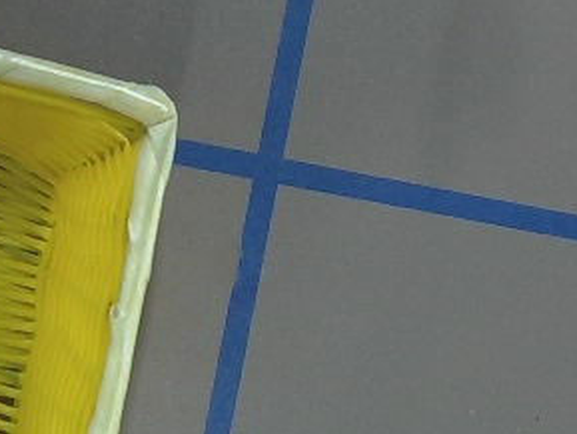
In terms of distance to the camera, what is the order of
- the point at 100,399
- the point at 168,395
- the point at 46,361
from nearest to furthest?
the point at 100,399
the point at 46,361
the point at 168,395

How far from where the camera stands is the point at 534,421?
14.62 inches

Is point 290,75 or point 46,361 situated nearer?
point 46,361

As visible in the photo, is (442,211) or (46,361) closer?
(46,361)

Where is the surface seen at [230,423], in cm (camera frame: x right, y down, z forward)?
(-2.2, 8.0, 35.4)

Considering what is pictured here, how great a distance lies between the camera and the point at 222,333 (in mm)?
354

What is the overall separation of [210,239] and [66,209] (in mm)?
60

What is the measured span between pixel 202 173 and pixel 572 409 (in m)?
0.176

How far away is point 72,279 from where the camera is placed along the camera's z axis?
30.5 cm

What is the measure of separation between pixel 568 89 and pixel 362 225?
99 mm

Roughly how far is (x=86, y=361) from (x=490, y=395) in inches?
6.60

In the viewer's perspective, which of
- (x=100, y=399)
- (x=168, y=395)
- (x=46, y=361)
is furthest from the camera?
(x=168, y=395)

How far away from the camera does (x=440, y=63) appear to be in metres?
0.364

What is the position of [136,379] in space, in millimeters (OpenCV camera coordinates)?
(-58, 62, 349)

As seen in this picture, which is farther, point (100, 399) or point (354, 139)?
point (354, 139)

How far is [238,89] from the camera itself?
0.354 metres

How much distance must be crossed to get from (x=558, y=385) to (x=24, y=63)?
0.241m

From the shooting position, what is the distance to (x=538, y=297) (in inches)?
14.59

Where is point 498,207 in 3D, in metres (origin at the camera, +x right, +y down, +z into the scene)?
(0.083, -0.004, 0.368)

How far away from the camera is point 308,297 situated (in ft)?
1.175

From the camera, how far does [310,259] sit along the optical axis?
358mm

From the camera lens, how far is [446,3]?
14.31 inches

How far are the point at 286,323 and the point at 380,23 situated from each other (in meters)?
0.122
